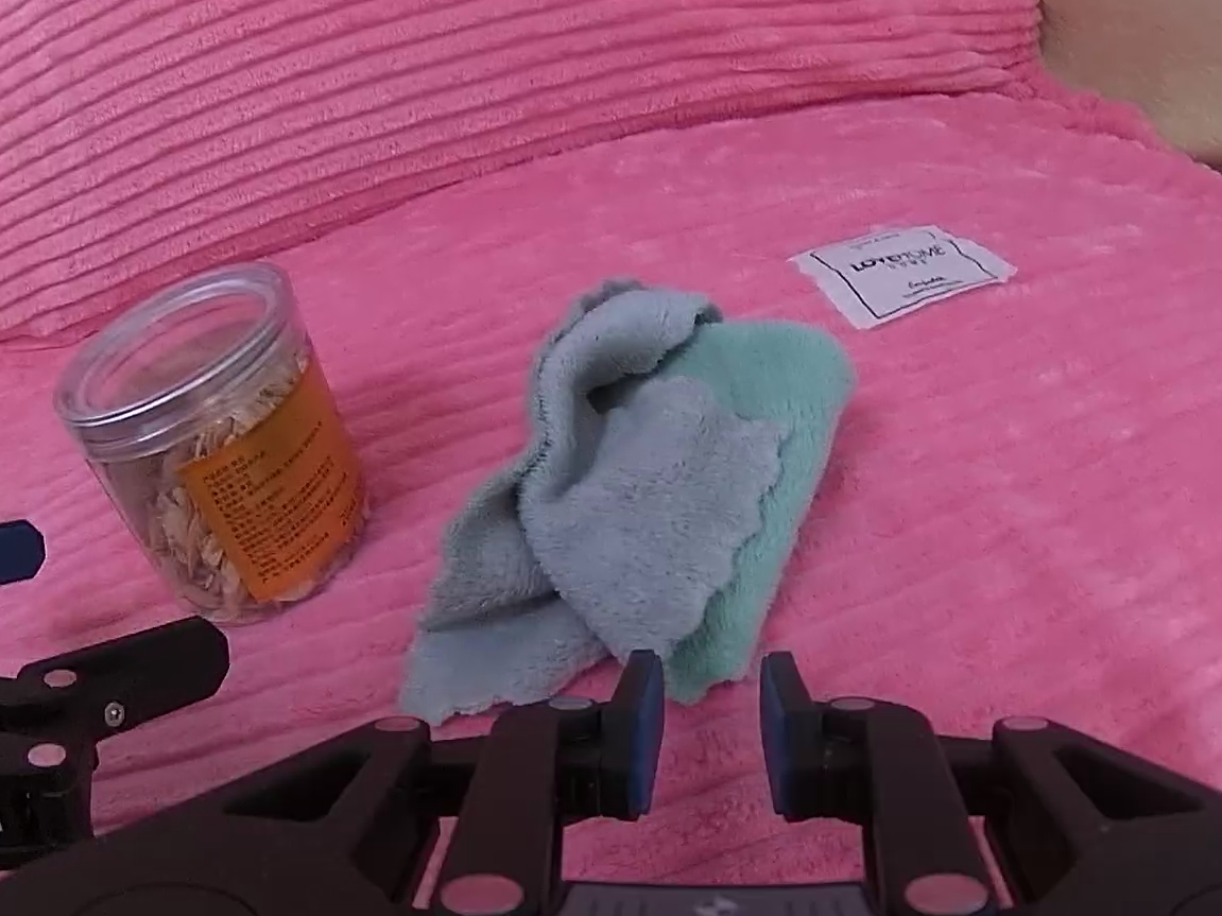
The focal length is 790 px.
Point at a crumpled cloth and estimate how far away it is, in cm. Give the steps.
Location: (647, 478)
Endpoints: (491, 476), (778, 585)
Apparent size = sqrt((778 - 491)**2 + (585 - 476)**2) = 307 px
Physical size ~ 8.2 cm
Distance from the camera = focal length * physical size / apparent size = 790 * 8.2 / 307 = 21.1 cm
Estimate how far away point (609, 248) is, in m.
0.39
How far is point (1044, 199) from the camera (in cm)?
40.6
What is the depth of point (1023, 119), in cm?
53.2
